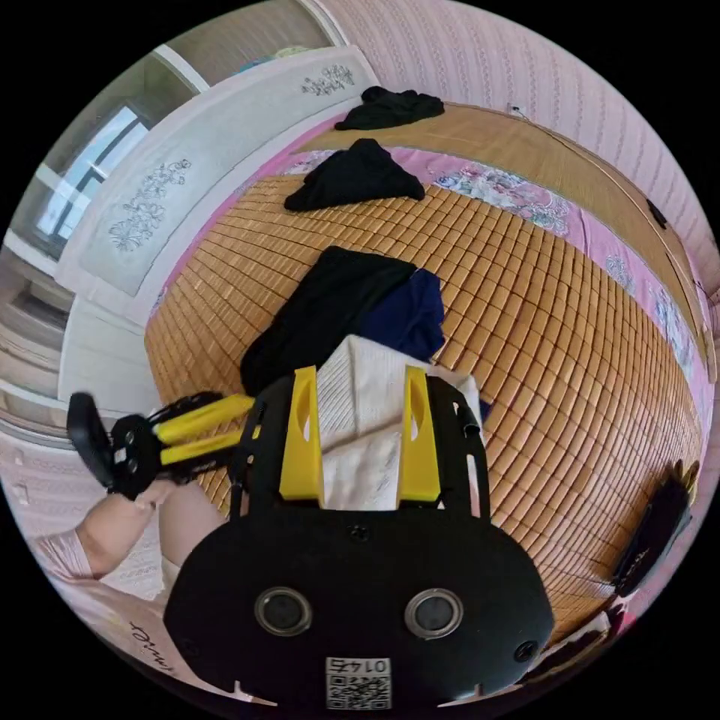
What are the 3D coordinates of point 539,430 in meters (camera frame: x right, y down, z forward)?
(0.239, 0.083, 0.215)

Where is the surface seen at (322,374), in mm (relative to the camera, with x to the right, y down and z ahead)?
(-55, 9, 294)

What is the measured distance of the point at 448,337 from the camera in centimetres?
27.9

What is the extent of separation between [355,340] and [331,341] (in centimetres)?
4.0

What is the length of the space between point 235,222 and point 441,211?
63.2 cm

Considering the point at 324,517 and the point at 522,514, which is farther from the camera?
the point at 522,514

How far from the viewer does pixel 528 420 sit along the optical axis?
223 mm

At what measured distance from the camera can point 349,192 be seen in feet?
1.18

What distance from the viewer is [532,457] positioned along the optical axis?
210 mm

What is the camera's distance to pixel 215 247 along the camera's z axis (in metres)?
0.53

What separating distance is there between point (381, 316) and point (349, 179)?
13.21 inches

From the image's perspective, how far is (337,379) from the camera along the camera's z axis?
28.7 cm

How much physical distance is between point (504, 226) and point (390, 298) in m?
0.28

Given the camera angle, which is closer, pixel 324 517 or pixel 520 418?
pixel 324 517

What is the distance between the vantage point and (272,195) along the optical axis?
50.5cm

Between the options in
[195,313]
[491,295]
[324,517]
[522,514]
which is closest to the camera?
[324,517]

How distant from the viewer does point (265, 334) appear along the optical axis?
1.178 feet

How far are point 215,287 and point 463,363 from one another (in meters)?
0.60

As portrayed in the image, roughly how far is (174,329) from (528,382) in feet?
2.80

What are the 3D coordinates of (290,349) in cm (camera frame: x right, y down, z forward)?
(-11.5, -3.0, 32.9)

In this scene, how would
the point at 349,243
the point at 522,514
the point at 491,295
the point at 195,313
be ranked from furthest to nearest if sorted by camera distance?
the point at 195,313 → the point at 349,243 → the point at 491,295 → the point at 522,514

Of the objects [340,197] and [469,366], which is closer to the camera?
[469,366]

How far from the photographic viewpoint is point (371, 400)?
0.892 ft
